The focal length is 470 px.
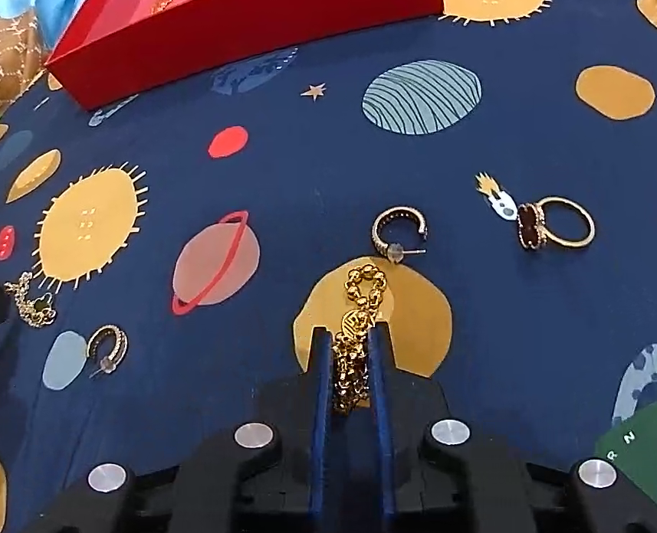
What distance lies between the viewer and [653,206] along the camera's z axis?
0.124 metres

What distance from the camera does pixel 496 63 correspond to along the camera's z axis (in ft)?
0.600

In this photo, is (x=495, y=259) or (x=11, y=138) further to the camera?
(x=11, y=138)

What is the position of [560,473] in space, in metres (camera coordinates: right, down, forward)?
(0.039, 0.037, 0.070)

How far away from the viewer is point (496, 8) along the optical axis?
8.19 inches

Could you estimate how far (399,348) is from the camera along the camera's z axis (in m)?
0.128

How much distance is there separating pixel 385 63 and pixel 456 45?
0.115 feet

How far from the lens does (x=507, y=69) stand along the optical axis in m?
0.179

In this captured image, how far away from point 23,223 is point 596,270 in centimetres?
26.8

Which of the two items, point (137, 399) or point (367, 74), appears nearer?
point (137, 399)

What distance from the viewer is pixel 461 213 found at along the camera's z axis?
0.480 feet

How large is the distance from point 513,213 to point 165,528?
0.127 meters

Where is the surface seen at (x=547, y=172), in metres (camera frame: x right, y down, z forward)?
(0.073, -0.030, 0.144)

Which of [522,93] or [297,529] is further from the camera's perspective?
[522,93]

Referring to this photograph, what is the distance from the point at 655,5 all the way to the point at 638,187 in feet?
0.464

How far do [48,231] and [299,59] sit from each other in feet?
0.512

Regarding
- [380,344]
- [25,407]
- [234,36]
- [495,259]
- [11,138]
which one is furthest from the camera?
[11,138]

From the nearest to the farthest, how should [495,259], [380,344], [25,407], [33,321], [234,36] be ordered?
[380,344], [495,259], [25,407], [33,321], [234,36]

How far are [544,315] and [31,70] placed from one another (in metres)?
0.507

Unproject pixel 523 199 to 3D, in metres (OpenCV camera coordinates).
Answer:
(0.062, -0.021, 0.142)

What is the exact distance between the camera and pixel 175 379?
0.472ft

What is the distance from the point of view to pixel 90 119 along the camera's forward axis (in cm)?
27.0

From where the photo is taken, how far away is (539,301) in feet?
0.401
